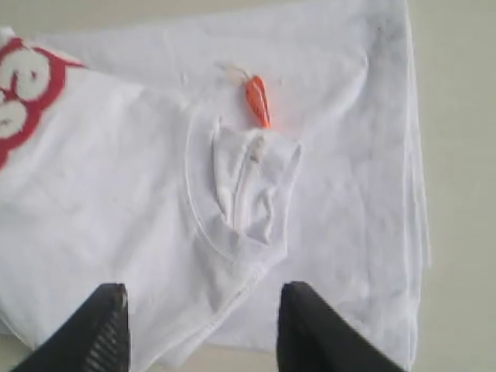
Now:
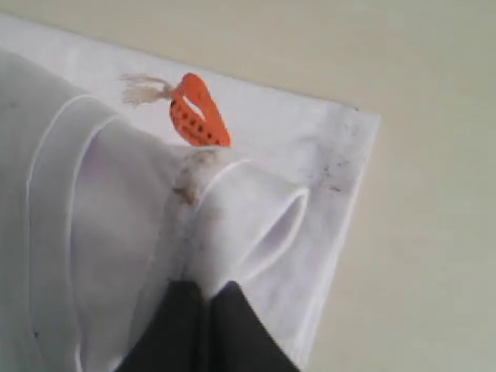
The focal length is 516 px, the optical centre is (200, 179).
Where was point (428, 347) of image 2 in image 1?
out of view
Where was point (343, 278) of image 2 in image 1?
[457, 125]
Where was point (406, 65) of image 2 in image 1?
out of view
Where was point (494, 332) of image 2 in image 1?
out of view
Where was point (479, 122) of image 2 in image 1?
out of view
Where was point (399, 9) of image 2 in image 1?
out of view
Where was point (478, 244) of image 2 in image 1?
out of view
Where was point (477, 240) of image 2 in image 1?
out of view
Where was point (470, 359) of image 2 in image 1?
out of view
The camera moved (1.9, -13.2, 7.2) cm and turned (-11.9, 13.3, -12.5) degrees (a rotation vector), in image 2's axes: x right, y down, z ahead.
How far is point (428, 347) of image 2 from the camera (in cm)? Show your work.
Match in image 1: out of view, so can't triangulate
Depth ≈ 27.5 cm
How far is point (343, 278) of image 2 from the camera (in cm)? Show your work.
Match in image 1: (457, 125)
Lens distortion: small
With the camera's turn undone = (457, 125) rotated by (11.9, -13.3, 12.5) degrees = (343, 65)
Parallax in y = 65 − 278 = -213 px
Pixels from centre = 65 − 179 = -114 px
Depth = (focal length × move down − pixels from centre × move ahead) / parallax = (516 × (-13.2) − (-114) × 7.2) / (-213) = (-6811.2 − (-820.8)) / (-213) = -5990.4 / (-213) = 28.1 cm
